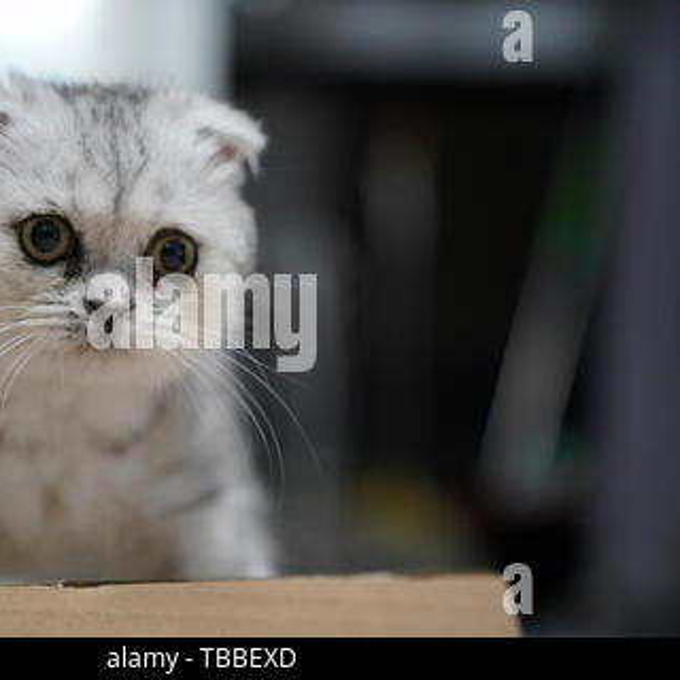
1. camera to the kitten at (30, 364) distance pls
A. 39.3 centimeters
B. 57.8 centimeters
A
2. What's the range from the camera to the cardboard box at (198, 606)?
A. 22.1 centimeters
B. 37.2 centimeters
B
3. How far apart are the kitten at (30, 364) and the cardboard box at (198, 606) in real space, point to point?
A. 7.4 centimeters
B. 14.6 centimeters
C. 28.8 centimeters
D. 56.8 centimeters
A
